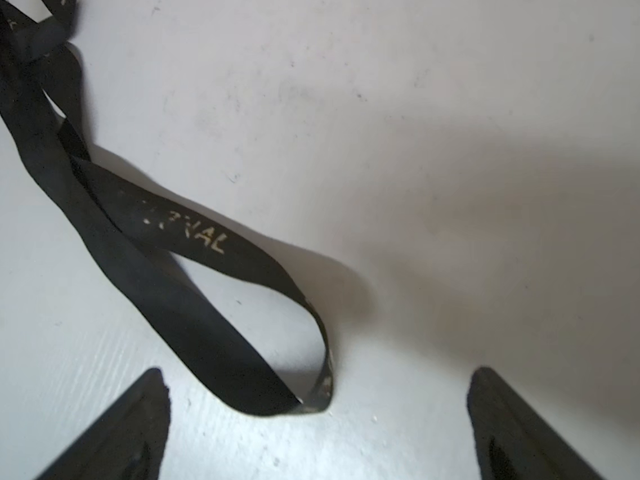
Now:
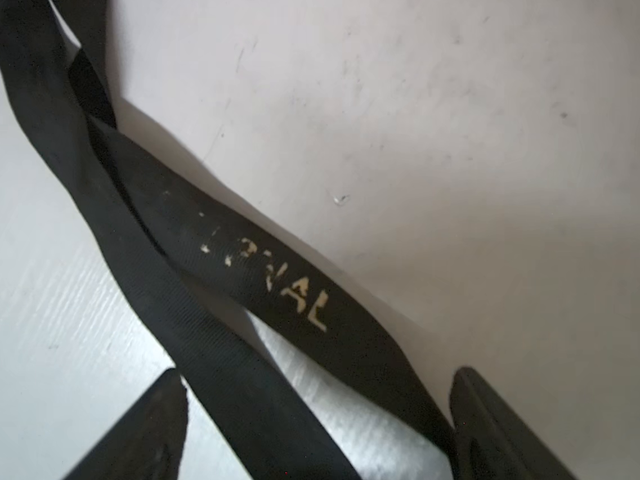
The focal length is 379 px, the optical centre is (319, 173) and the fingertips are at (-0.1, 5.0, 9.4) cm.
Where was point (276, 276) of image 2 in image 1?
[192, 228]
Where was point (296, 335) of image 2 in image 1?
[205, 259]
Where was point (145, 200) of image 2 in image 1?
[108, 200]
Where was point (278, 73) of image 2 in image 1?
[189, 108]
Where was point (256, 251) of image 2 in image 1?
[179, 216]
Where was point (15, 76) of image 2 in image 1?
[24, 143]
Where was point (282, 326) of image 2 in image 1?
[196, 256]
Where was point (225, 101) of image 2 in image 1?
[158, 131]
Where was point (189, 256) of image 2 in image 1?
[137, 229]
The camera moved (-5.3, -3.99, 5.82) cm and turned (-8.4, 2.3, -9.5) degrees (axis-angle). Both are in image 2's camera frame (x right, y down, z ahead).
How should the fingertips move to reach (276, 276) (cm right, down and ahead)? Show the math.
Match in image 1: (192, 228)
Lens distortion: small
With the camera's turn undone = (192, 228) rotated by (8.4, -2.3, 9.5) degrees = (173, 150)
Shift in y = 150 - 276 = -126 px
Pixels from centre = 150 - 173 = -23 px
Depth = (focal length × move down - pixels from centre × move ahead) / shift = (379 × (-3.99) - (-23) × 5.82) / (-126) = (-1512.21 - (-133.86)) / (-126) = -1378.35 / (-126) = 10.9 cm
Right of the camera ≈ -1.2 cm
Down from the camera ≈ 2.8 cm
From the fingertips = (right, down, depth) - fingertips = (-1.2, 2.8, 10.9) - (-0.1, 5.0, 9.4) = (-1.1, -2.2, 1.5) cm
If I closed now, would that point be between the fingertips? no
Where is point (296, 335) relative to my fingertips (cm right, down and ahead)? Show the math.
Match in image 1: (205, 259)
Lens distortion: small
With the camera's turn undone = (205, 259) rotated by (8.4, -2.3, 9.5) degrees = (182, 182)
Shift in y = 182 - 335 = -153 px
Pixels from centre = 182 - 173 = 9 px
Depth = (focal length × move down - pixels from centre × move ahead) / shift = (379 × (-3.99) - 9 × 5.82) / (-153) = (-1512.21 - 52.38) / (-153) = -1564.59 / (-153) = 10.2 cm
Right of the camera ≈ -0.6 cm
Down from the camera ≈ 4.1 cm
From the fingertips = (right, down, depth) - fingertips = (-0.6, 4.1, 10.2) - (-0.1, 5.0, 9.4) = (-0.5, -0.9, 0.8) cm
If I closed now, would that point be between the fingertips? maybe
